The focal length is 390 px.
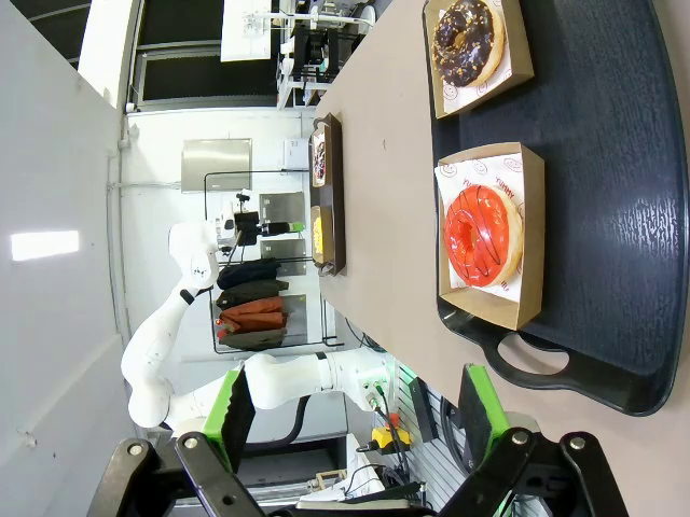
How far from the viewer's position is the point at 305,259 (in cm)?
420.1

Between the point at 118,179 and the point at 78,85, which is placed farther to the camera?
the point at 118,179

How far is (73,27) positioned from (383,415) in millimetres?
4195

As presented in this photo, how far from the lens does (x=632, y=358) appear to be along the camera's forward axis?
0.685ft

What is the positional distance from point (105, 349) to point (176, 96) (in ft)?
8.10

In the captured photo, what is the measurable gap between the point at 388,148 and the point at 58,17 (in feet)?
13.70

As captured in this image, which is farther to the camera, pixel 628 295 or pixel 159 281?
pixel 159 281

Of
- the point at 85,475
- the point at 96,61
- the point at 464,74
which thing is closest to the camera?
the point at 464,74

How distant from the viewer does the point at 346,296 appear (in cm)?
89.9

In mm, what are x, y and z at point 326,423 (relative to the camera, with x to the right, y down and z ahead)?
(-236, 1842, 4369)

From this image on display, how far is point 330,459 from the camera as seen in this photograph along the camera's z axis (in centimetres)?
443.0

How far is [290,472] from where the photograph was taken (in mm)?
4188

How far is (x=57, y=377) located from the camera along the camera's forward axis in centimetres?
204.0

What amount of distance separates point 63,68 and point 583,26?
2.94m

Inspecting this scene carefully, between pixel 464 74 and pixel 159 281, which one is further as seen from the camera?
pixel 159 281

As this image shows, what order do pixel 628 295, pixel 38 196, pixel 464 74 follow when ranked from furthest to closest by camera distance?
pixel 38 196
pixel 464 74
pixel 628 295

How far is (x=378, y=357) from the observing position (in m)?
1.05

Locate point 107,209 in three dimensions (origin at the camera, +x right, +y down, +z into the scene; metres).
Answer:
(-2.137, -0.520, 3.033)

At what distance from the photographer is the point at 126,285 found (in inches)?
139.35

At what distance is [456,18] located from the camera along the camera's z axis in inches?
12.24

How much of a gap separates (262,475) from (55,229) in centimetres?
346.5

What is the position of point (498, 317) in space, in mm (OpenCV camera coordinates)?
(130, 43, 317)

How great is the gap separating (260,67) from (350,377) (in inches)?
139.46
